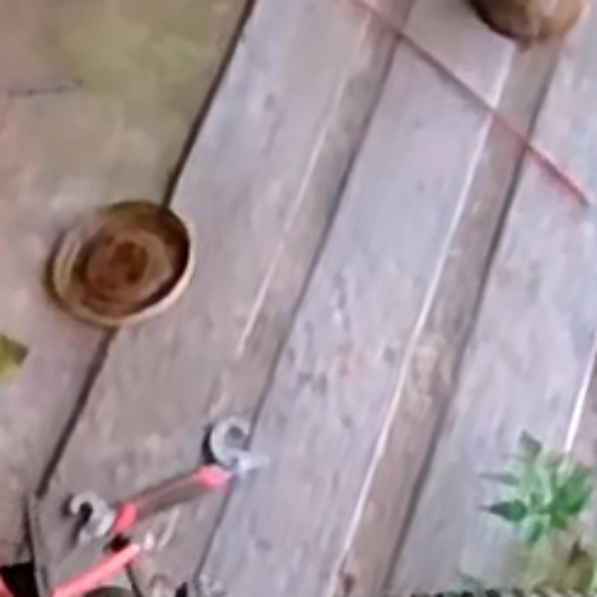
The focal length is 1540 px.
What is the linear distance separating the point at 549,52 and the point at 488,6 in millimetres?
76

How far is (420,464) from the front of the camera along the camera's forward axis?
1319mm

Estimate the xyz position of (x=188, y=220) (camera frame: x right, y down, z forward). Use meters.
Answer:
(-0.099, -0.070, 1.407)

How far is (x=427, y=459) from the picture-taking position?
1.323m

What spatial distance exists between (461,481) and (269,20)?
495mm

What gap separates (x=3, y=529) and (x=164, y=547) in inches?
5.39

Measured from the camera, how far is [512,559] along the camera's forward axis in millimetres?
1261

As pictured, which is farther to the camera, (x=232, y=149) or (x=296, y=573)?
(x=232, y=149)

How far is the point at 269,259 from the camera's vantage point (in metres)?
1.395

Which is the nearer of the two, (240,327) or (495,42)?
(240,327)

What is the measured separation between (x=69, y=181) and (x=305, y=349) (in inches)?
10.72

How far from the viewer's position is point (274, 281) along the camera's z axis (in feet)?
4.546

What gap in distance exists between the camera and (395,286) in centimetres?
138.7

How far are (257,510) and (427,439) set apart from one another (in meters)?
0.163

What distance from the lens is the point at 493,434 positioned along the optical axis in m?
1.323

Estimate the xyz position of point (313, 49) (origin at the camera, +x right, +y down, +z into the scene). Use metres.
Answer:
(0.013, -0.235, 1.504)

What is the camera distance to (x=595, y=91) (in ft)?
4.897

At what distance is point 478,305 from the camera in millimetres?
1382

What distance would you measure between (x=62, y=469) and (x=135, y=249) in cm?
21.4

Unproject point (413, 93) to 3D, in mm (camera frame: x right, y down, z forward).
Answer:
(108, -192, 1493)
